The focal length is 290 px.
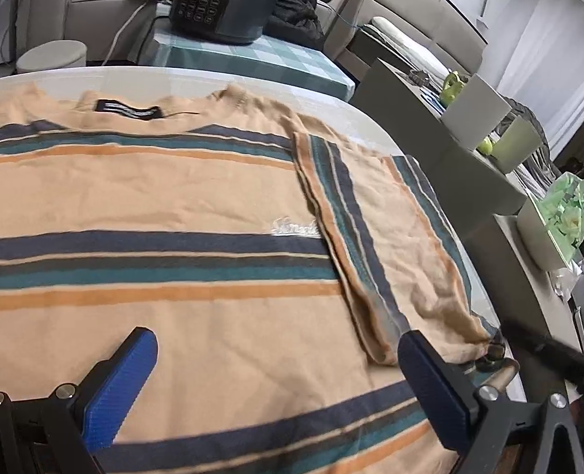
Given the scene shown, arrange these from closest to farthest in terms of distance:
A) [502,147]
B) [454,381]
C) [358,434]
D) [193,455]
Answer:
[454,381]
[193,455]
[358,434]
[502,147]

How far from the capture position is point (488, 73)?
263.0 centimetres

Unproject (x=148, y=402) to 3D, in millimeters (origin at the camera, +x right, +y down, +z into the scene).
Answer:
(-63, 74, 101)

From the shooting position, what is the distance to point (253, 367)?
134 millimetres

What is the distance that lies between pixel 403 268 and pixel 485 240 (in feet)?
0.539

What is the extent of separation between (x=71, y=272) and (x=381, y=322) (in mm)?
193

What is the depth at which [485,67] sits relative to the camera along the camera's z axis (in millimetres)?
2618

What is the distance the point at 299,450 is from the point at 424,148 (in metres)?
0.560

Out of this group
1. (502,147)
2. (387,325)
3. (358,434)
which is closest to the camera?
(358,434)

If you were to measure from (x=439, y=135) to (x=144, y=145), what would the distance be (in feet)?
1.690

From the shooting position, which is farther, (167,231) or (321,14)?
(321,14)

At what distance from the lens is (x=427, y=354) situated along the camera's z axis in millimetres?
86

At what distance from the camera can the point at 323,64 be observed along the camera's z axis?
2.794 ft

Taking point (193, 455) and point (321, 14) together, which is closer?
point (193, 455)

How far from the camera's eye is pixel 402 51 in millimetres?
1691

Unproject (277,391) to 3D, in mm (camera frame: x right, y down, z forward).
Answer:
(-7, 79, 132)

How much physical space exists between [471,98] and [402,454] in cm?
54.6

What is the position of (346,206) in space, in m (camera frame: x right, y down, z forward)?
(0.046, -0.026, 0.240)

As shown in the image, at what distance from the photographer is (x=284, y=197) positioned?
0.708 ft

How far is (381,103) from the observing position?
0.626m

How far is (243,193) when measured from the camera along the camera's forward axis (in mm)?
200

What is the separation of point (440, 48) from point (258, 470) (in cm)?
338.6

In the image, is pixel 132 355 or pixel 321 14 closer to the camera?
pixel 132 355
